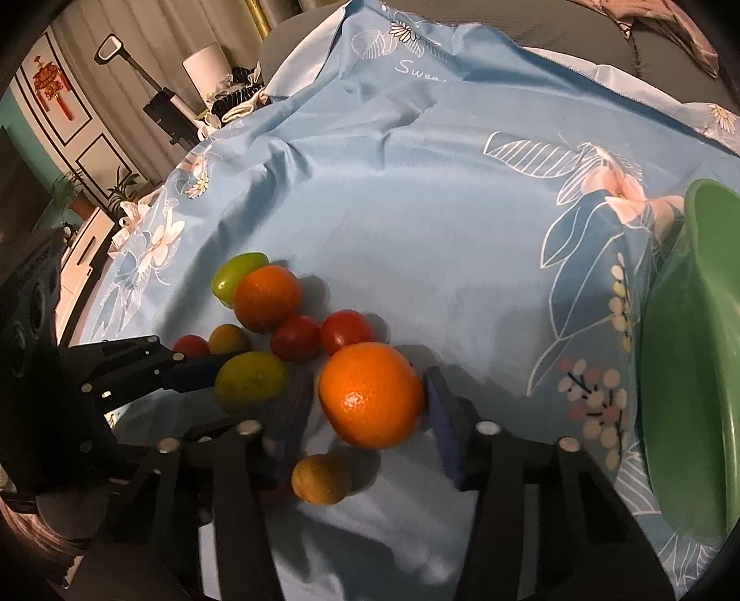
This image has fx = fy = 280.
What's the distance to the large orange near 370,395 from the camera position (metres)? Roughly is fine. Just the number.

0.10

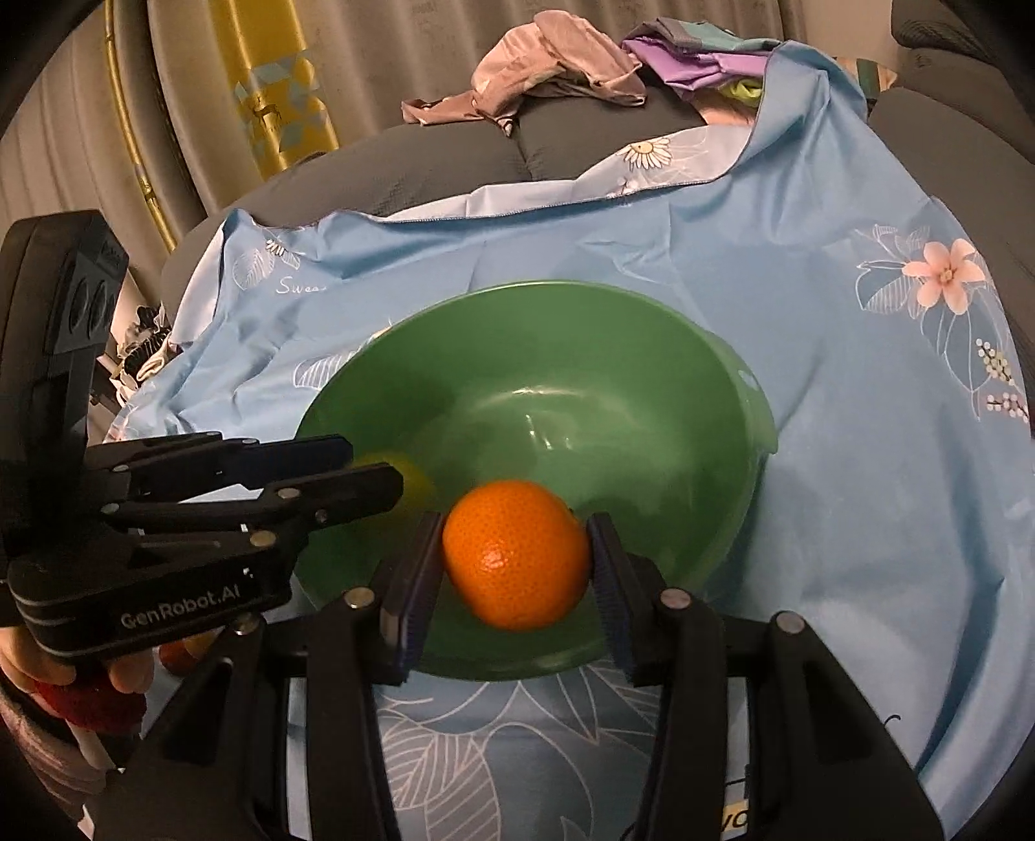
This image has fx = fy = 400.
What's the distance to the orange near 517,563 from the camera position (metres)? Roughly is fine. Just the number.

0.09

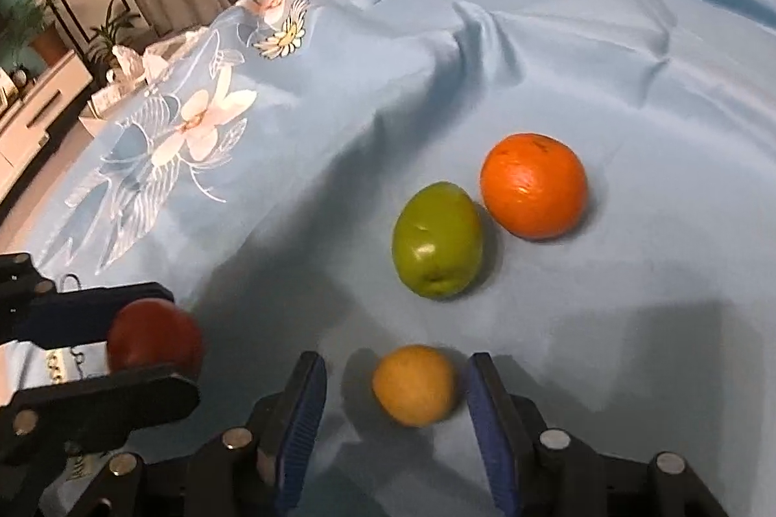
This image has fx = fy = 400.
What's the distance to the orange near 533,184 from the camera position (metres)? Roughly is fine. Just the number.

0.13

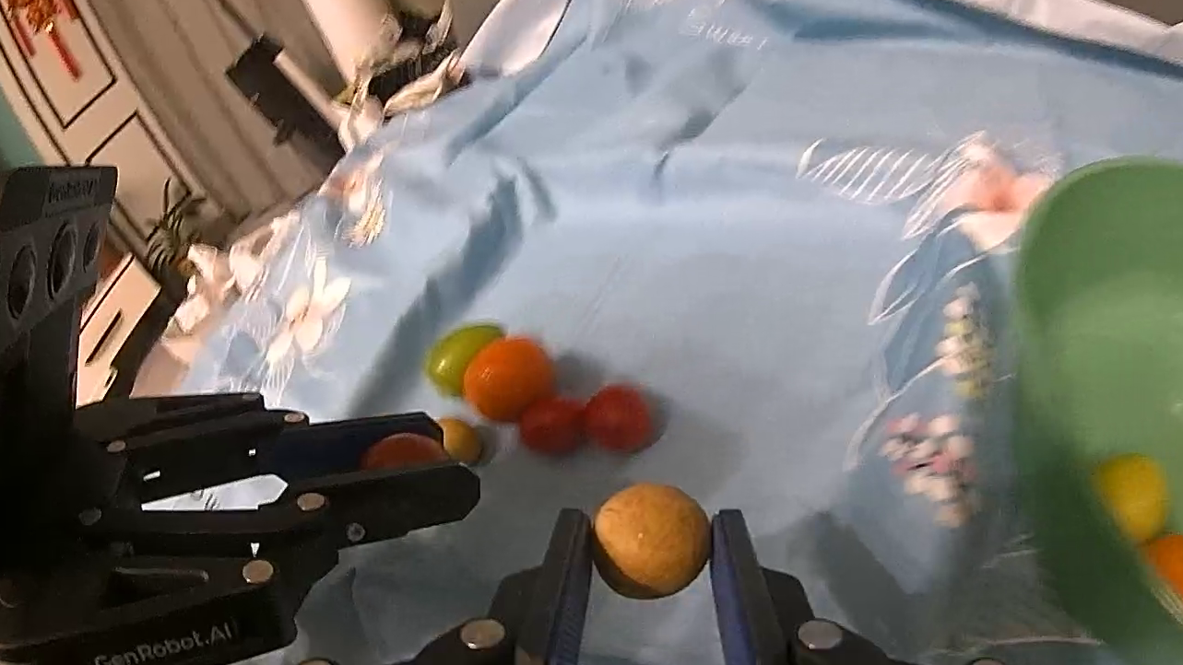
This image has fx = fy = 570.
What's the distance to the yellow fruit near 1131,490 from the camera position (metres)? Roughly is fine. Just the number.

0.13

